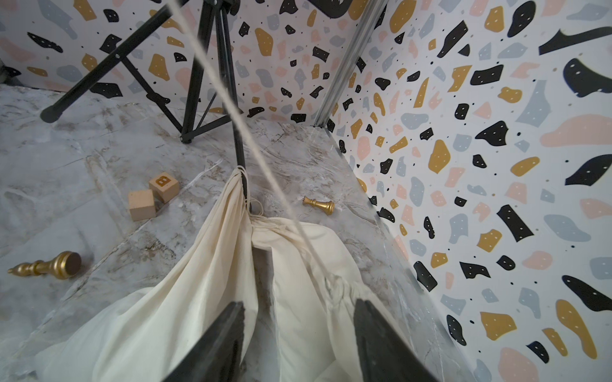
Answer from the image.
How far to the side of the end effector does the cream cloth soil bag seen at 139,337 lie? I need it in cm.
left by 13.0 centimetres
how far forward must the claw go to be level with the cream cloth soil bag seen at 139,337
I need it in cm.
approx. 3.9 centimetres
I'm the arm. In my wrist camera, how far is the cream cloth soil bag seen at 139,337 above or below where I'm pointing? I need it in cm.
down by 8.6 centimetres
